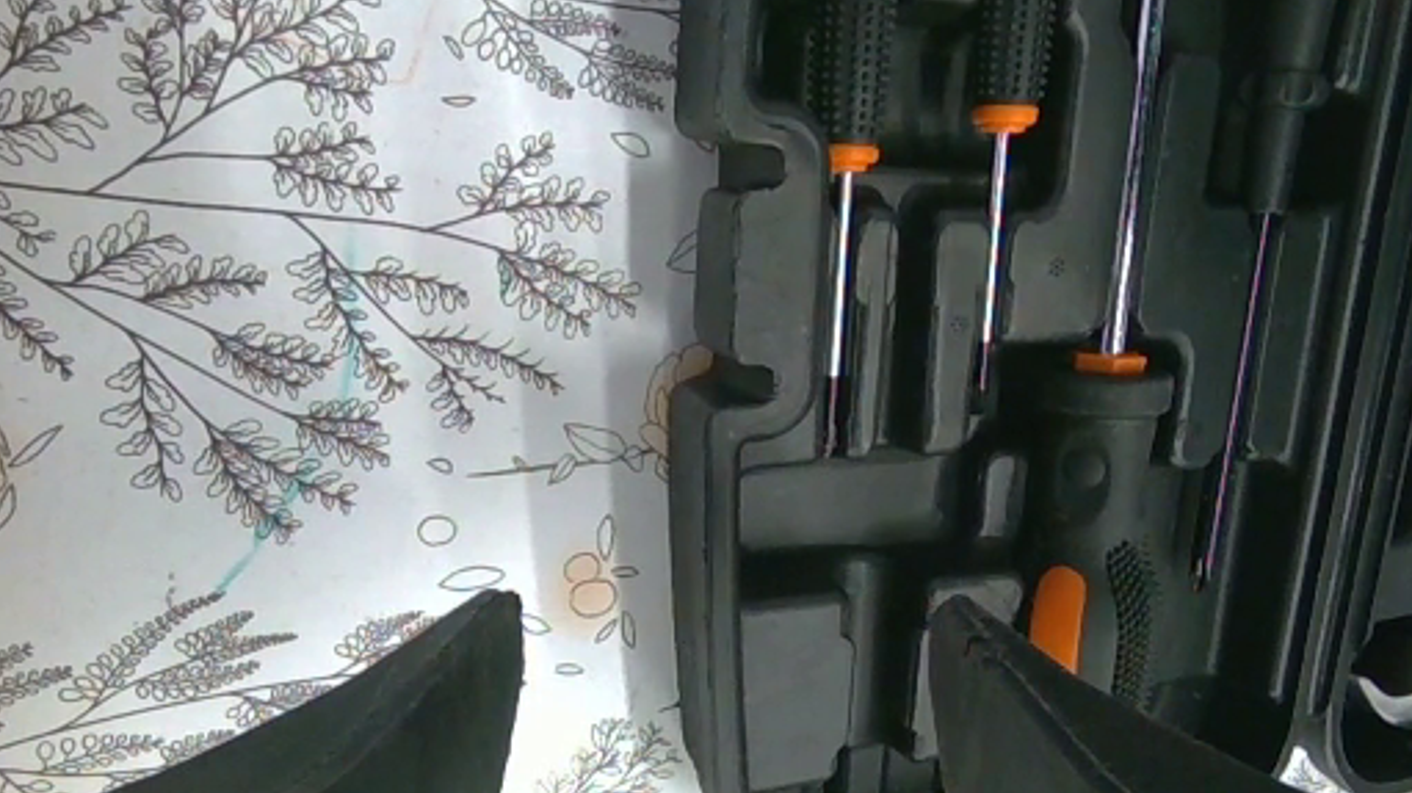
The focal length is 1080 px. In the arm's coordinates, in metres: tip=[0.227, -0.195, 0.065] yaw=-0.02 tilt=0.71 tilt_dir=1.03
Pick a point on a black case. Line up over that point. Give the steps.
Black case: at (816, 562)
Going straight down, the gripper lands at: (602, 501)
Gap right in the picture ≈ 0.036 m
Gap up in the picture ≈ -0.011 m
Picture right, in the arm's axes = (cos(yaw), sin(yaw)) = (cos(-0.02), sin(-0.02)) = (1.000, -0.020)
Picture up, in the arm's axes = (-sin(yaw), cos(yaw)) = (0.020, 1.000)
Move = gap right × picture right + gap up × picture up = 0.036 × (1.000, -0.020) + (-0.011) × (0.020, 1.000) = (0.036, -0.012) m
Goal = tip + move = (0.227, -0.195) + (0.036, -0.012) = (0.263, -0.207) m
Length of the move = √(0.036² + (-0.012)²) = 0.038 m
Lined up before the move (within 0.02 m)? 0.038 ≥ 0.02, so no
